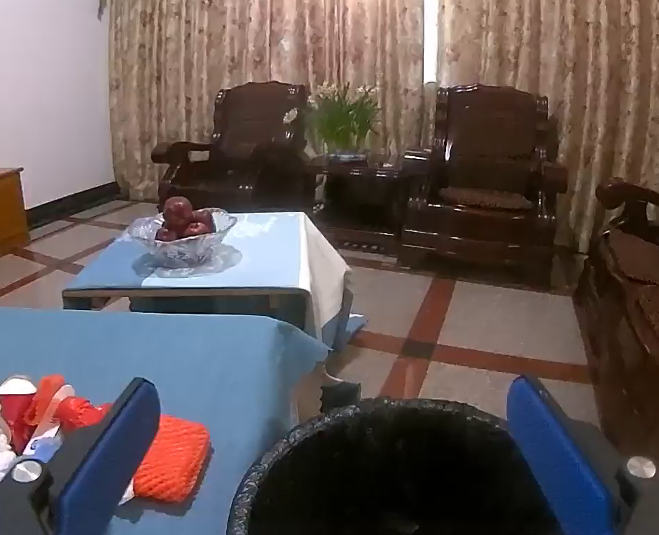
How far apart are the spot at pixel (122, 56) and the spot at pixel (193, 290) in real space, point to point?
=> approximately 366.5 cm
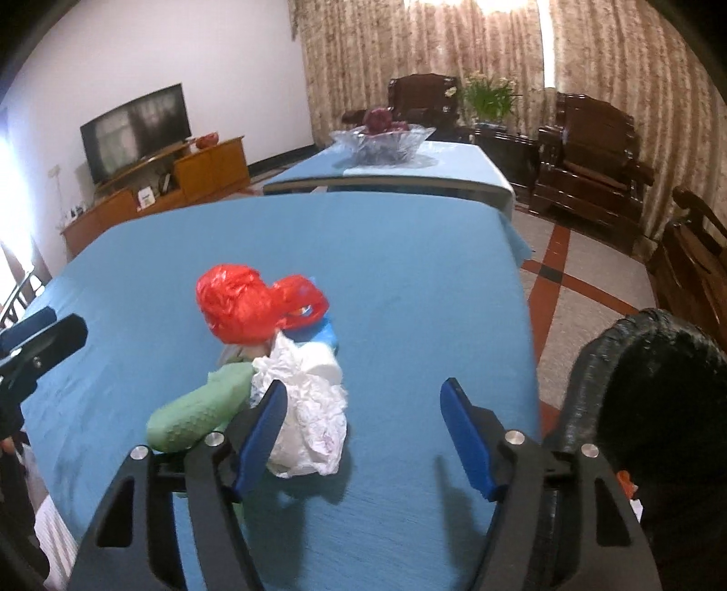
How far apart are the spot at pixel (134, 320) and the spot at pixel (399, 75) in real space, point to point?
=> approximately 315.0 cm
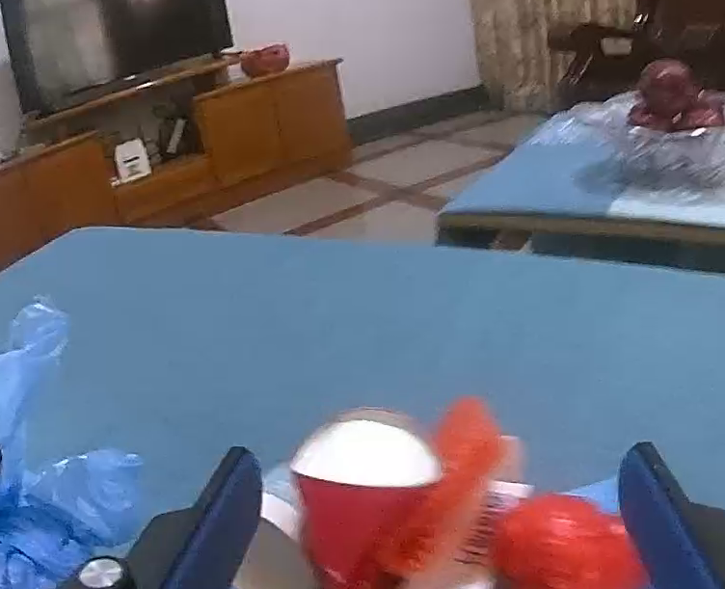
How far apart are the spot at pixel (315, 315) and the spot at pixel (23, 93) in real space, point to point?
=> approximately 257.4 cm
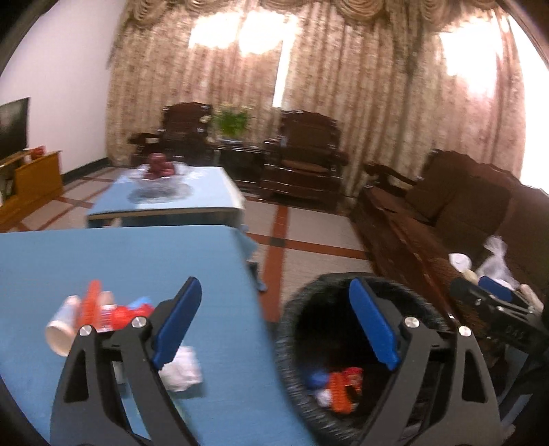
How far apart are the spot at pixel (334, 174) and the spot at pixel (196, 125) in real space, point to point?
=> approximately 178.9 cm
